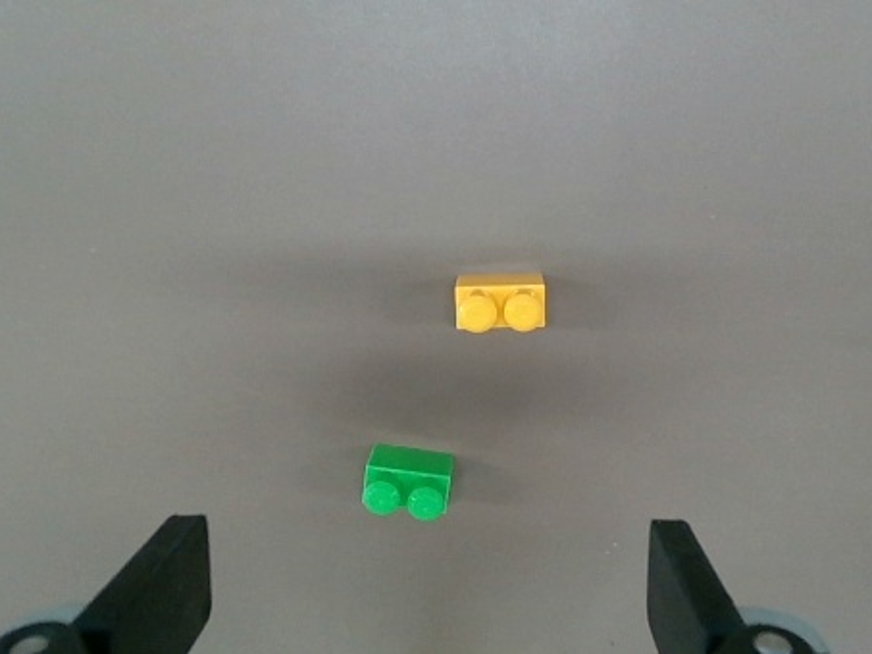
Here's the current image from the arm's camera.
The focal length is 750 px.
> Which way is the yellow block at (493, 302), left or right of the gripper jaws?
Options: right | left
right
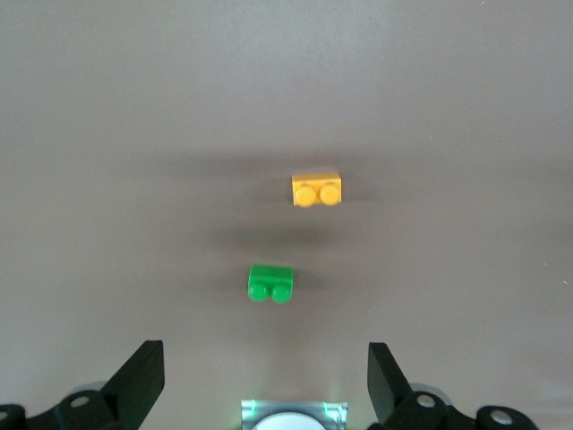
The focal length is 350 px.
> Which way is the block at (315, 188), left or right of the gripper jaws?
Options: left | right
right
